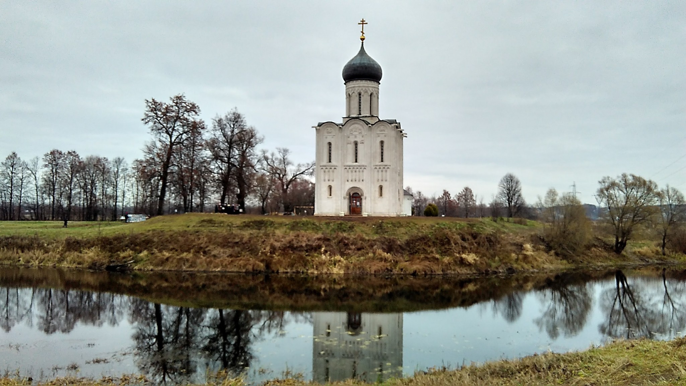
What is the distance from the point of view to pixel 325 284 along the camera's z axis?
74.5ft

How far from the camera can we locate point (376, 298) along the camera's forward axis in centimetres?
1966

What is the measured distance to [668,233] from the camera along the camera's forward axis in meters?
38.1

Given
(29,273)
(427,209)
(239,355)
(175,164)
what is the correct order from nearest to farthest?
(239,355) → (29,273) → (175,164) → (427,209)

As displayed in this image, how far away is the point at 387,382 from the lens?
9.68 m

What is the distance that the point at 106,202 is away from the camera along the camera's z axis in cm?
5925

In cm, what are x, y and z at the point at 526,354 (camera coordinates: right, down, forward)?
(502, 440, 1223)

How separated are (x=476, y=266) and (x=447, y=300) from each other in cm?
877

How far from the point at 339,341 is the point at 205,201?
1631 inches

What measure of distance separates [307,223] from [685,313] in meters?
21.4

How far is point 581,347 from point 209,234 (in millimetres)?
23278

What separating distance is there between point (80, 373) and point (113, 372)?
68 centimetres

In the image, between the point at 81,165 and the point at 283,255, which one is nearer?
the point at 283,255

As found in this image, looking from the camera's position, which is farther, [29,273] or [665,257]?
[665,257]

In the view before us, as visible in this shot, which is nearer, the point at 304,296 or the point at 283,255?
the point at 304,296

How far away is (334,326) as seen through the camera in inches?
599

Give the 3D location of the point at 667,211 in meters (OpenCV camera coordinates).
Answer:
(28.07, 1.64, 38.75)

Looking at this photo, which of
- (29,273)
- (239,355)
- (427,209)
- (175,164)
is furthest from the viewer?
(427,209)

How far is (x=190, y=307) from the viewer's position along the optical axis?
17594mm

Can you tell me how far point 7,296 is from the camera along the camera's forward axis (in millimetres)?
19266

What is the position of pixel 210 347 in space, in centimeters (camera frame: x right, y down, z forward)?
(-375, 435, 1262)

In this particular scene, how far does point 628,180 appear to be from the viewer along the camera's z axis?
3666 centimetres

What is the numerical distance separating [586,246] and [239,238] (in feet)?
87.0
